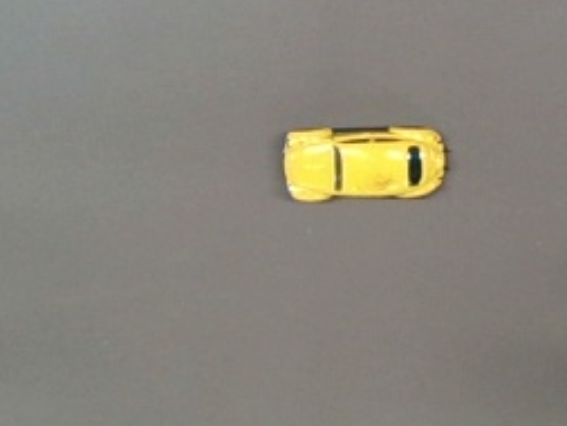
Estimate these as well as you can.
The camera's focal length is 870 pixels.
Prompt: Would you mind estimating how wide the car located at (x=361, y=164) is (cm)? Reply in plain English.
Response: In reality, the car located at (x=361, y=164) is 4 cm wide.

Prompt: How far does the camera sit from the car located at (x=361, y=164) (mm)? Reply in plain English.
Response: Relative to the camera, the car located at (x=361, y=164) sits at a depth of 559 mm.

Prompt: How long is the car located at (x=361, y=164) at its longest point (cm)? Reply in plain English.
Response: The longest side of the car located at (x=361, y=164) is approximately 11 cm.

